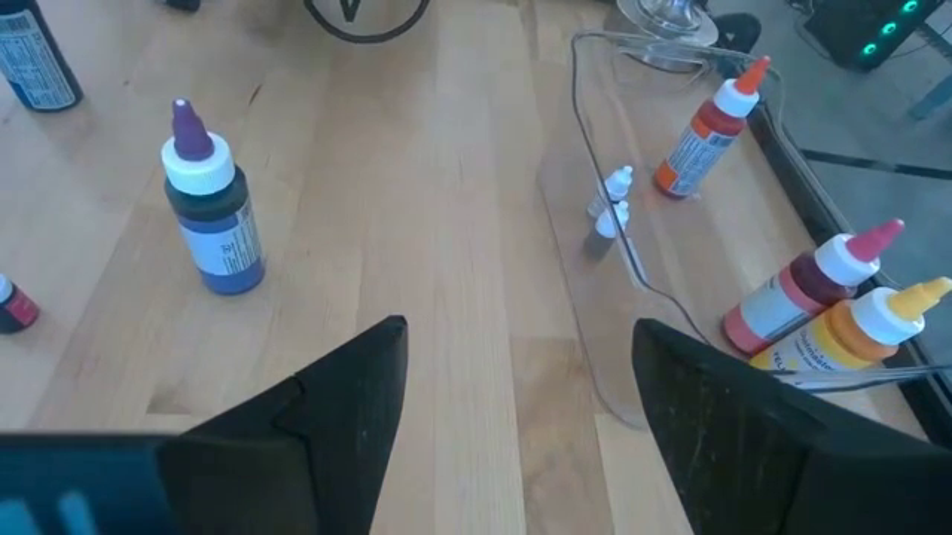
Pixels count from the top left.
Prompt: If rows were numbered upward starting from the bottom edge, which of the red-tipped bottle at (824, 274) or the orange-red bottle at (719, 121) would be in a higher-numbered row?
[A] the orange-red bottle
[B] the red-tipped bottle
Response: [A]

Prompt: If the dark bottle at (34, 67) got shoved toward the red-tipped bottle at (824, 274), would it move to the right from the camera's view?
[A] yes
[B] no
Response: [A]

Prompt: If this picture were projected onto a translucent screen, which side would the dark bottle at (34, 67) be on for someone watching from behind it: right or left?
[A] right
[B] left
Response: [A]

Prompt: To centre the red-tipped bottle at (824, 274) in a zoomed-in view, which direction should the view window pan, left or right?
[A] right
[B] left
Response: [A]

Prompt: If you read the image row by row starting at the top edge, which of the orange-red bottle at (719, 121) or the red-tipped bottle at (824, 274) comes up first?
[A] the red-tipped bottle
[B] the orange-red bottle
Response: [B]

